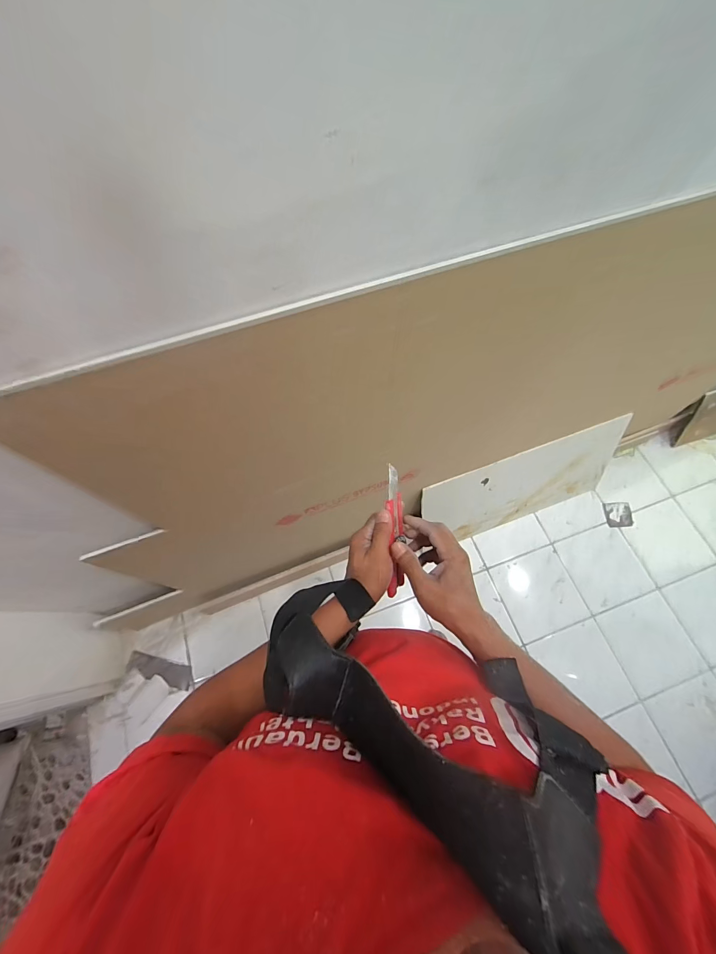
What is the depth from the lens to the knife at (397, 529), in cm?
47.7
